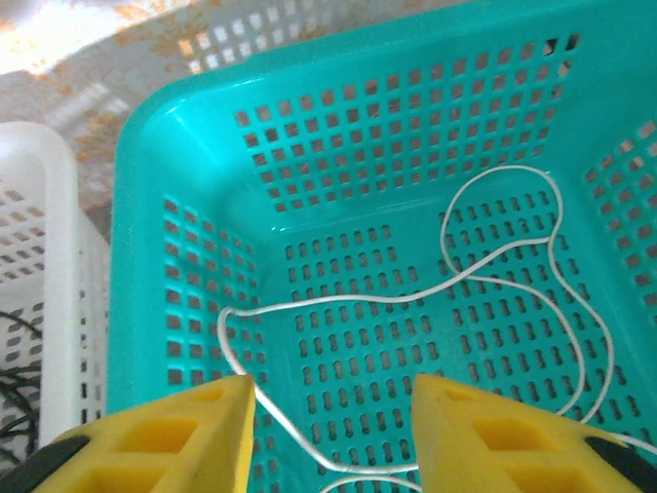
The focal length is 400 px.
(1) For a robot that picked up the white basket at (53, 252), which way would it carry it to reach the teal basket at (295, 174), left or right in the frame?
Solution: right
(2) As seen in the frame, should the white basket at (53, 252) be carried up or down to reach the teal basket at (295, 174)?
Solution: up
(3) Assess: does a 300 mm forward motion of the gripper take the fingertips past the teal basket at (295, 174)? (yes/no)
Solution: Yes
